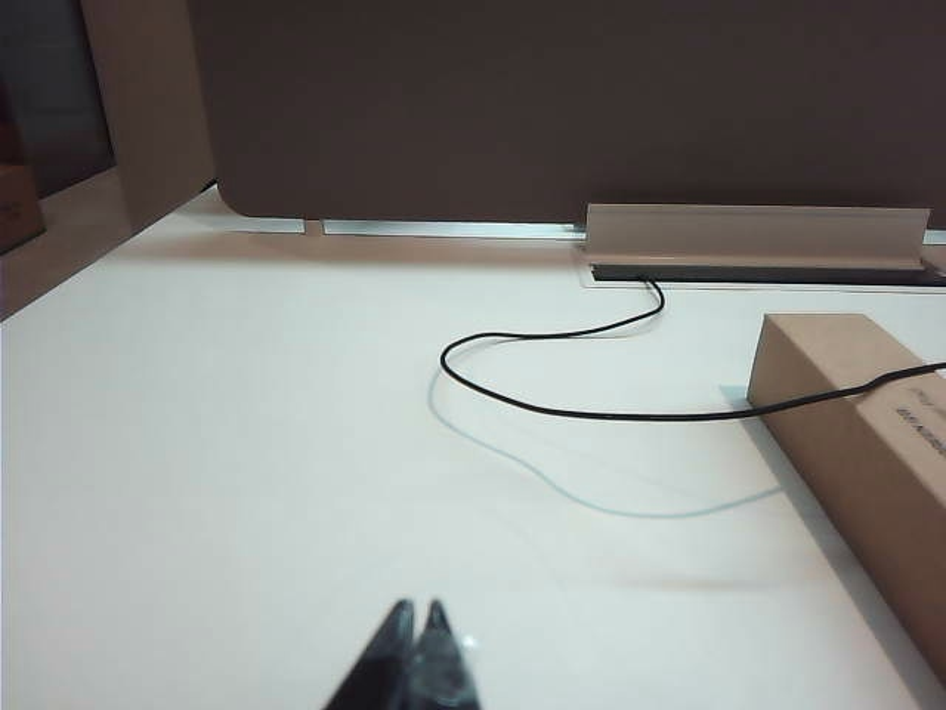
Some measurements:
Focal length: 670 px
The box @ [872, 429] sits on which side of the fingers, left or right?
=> right
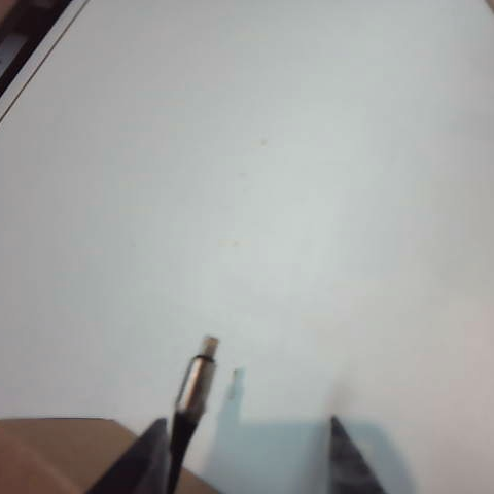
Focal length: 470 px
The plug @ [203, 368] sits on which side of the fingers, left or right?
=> left
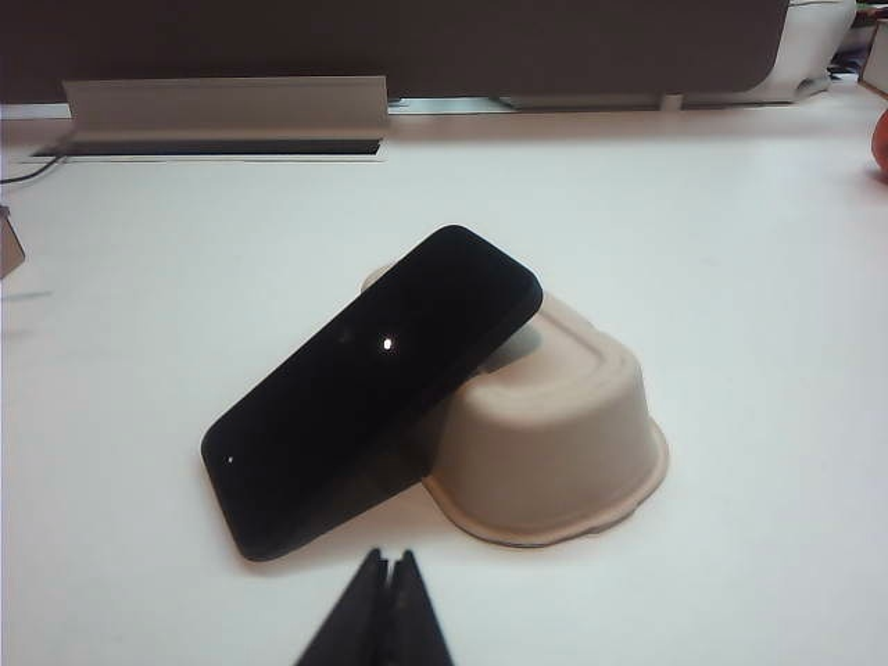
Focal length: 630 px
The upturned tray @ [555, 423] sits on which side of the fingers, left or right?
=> right
